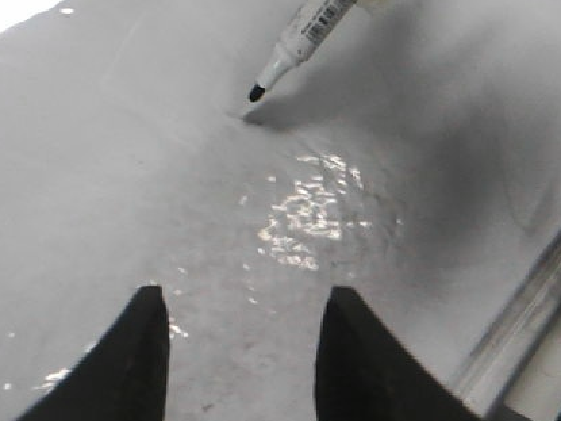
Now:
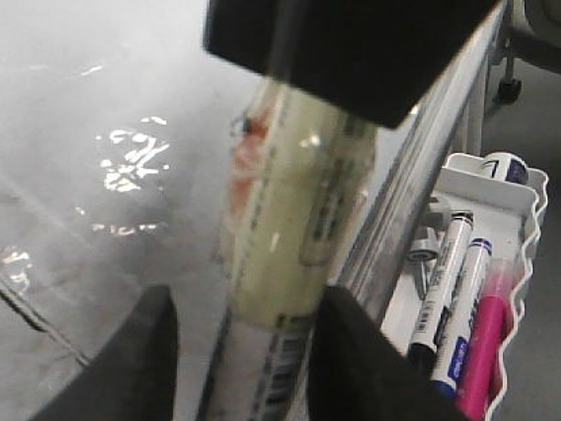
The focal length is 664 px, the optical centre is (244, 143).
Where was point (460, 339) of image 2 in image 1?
out of view
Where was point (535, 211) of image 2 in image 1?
out of view
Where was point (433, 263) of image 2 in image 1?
out of view
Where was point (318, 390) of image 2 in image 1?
on the gripper
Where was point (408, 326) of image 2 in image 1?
out of view
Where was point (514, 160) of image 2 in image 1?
out of view
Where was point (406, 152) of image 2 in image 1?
out of view
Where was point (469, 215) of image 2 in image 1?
out of view
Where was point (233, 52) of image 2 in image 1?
moved
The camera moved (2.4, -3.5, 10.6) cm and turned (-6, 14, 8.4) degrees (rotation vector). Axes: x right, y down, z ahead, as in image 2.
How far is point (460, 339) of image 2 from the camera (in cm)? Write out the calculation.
Same point in image 1: out of view, so can't triangulate
Estimated depth ≈ 39.8 cm
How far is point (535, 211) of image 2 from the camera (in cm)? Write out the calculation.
Same point in image 1: out of view, so can't triangulate
Estimated depth ≈ 47.8 cm
